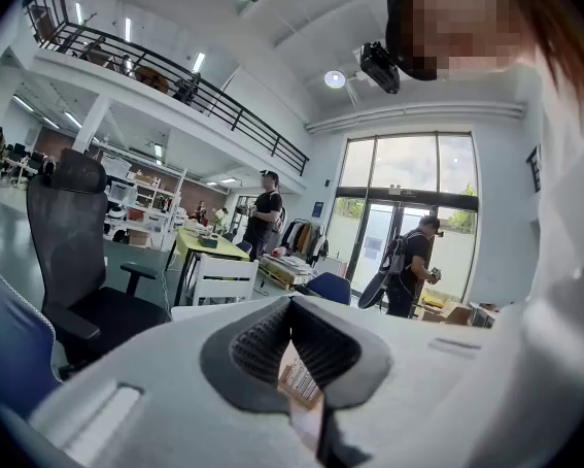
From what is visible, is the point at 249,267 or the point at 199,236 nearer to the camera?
the point at 249,267

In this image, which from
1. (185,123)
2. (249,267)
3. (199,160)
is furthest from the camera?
(199,160)

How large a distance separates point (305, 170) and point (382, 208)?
2794 millimetres

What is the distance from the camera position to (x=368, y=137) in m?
3.893

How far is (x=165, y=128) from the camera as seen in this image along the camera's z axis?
2399 mm

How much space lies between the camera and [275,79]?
10.814ft

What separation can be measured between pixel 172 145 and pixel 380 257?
604.3 centimetres

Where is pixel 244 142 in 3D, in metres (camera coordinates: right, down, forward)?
(-1.056, -2.009, 3.028)

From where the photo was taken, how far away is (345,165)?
4315mm

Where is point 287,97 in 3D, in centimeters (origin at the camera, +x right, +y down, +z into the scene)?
(-13.0, -420.5, 378.8)

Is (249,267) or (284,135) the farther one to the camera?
(284,135)

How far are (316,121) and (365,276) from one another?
17.522 feet

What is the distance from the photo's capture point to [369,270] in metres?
3.437

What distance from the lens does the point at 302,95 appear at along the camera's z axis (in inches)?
158.02

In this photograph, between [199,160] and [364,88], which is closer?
[364,88]

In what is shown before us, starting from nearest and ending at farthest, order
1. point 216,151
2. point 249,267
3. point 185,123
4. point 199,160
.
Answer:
1. point 249,267
2. point 185,123
3. point 216,151
4. point 199,160

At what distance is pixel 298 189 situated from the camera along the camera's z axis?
4.668m

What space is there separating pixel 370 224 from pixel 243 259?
318.5 cm

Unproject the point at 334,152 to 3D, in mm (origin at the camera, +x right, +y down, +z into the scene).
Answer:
(1316, -2531, 4345)

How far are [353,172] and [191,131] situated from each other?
162.72 inches

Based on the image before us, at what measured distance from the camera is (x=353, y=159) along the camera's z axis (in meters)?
4.162

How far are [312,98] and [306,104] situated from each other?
0.405 meters

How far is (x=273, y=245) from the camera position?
16.435ft
